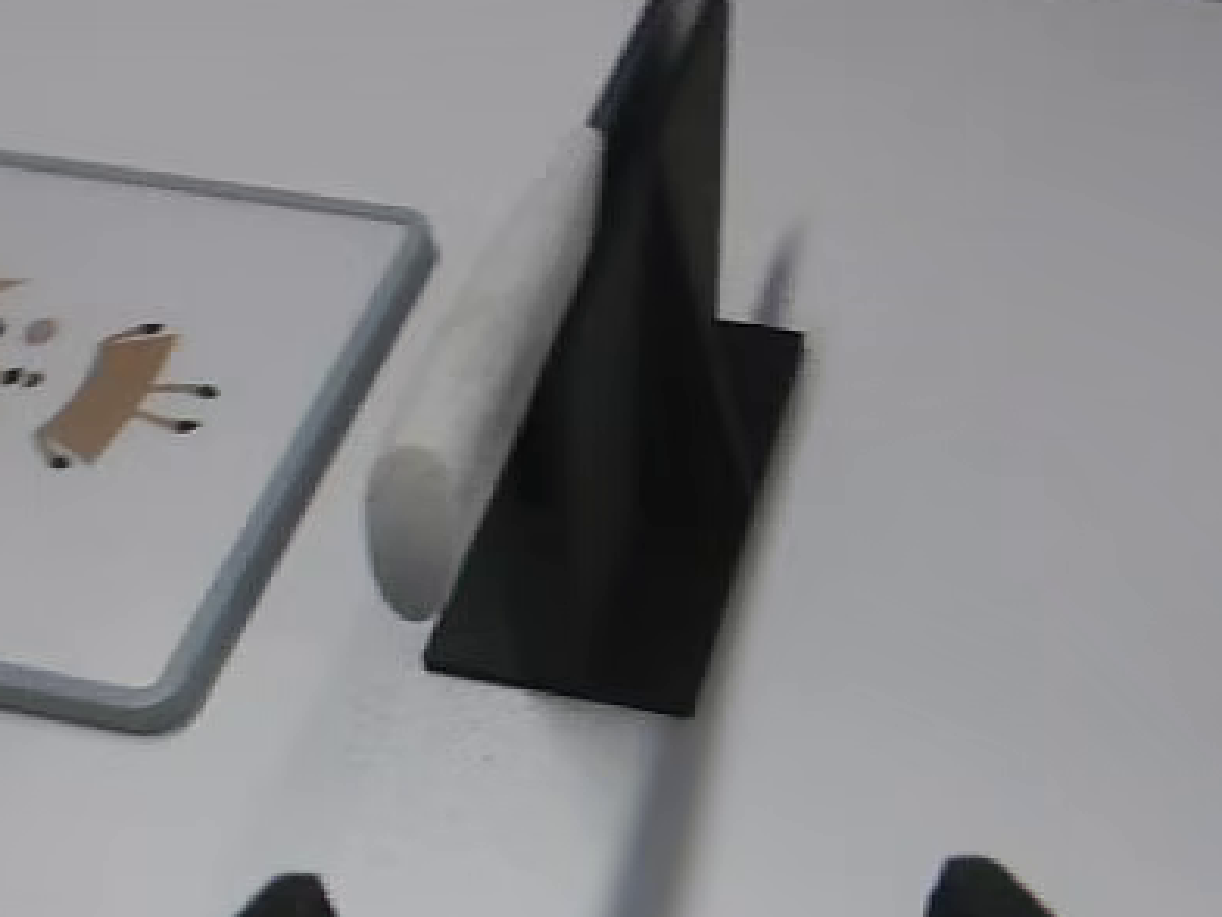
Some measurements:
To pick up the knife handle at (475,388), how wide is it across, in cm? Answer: 2.2 cm
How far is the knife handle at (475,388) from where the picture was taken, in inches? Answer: 10.8 in
